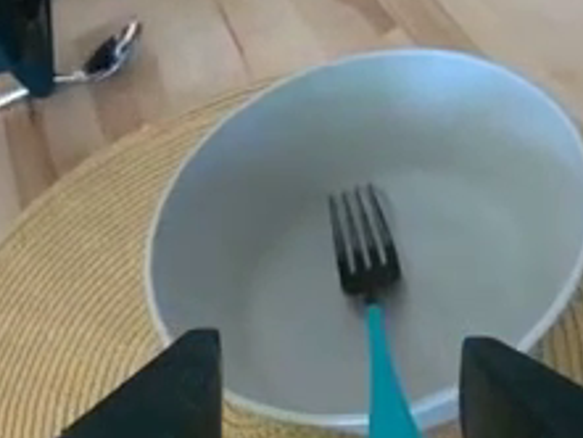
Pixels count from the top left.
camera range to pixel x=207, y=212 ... 15 inches.
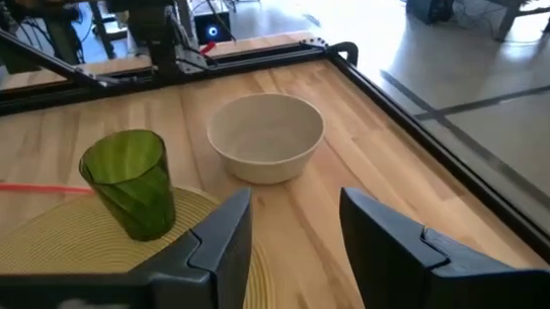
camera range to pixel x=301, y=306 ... 13 inches.
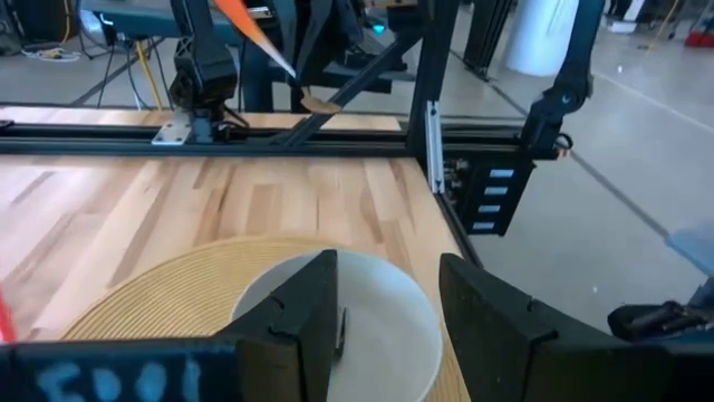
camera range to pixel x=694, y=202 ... 92 inches.
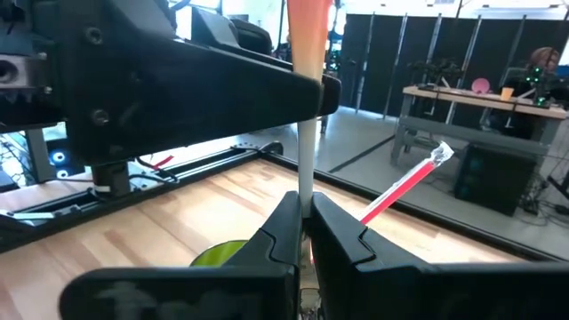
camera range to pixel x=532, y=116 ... 97 inches.
